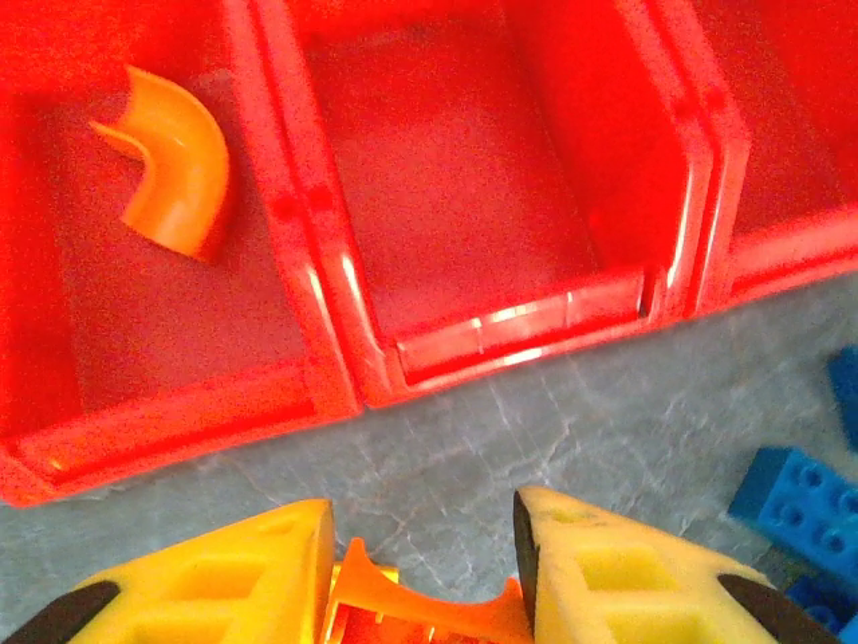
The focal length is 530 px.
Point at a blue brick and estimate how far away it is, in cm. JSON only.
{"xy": [794, 499], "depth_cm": 19.1}
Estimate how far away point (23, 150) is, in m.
0.212
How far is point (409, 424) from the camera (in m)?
0.212
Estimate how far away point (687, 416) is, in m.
0.216
